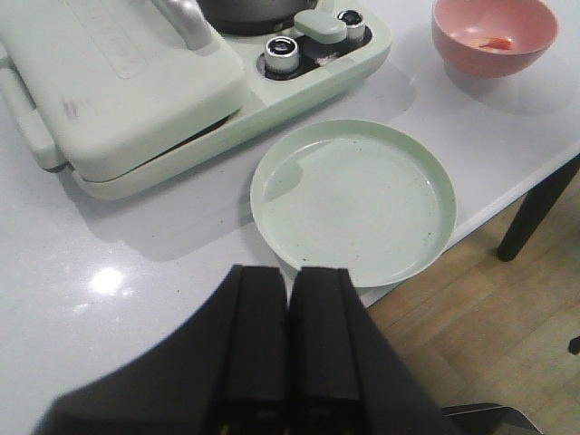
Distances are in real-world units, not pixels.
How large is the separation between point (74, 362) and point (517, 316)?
115.7 cm

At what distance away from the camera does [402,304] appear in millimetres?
1210

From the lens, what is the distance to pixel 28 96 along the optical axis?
397mm

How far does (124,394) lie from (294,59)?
400 millimetres

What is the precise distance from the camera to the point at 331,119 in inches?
19.11

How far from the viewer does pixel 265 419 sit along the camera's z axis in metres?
0.072

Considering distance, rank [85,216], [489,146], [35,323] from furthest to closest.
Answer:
[489,146] → [85,216] → [35,323]

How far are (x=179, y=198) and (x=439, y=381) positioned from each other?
0.937m

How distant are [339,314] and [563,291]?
1374mm

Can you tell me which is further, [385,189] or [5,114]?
[5,114]

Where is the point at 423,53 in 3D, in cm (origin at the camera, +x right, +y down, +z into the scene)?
(16.3, -17.7, 54.9)

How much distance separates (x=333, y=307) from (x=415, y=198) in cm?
34.3

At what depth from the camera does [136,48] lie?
1.267ft

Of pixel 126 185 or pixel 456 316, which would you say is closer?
pixel 126 185

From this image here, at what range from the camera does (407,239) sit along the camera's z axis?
39.4 centimetres

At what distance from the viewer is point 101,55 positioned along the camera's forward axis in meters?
0.385

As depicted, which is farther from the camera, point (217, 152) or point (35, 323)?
point (217, 152)

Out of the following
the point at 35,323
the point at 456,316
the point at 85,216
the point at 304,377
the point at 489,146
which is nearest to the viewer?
the point at 304,377

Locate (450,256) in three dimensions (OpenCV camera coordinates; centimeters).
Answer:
(46.4, 17.0, 129.4)

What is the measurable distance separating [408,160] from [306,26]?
162mm

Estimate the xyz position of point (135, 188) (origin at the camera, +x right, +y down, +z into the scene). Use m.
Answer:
(-0.135, -0.008, 0.386)

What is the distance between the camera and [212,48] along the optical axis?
1.249ft

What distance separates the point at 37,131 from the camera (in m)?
0.363
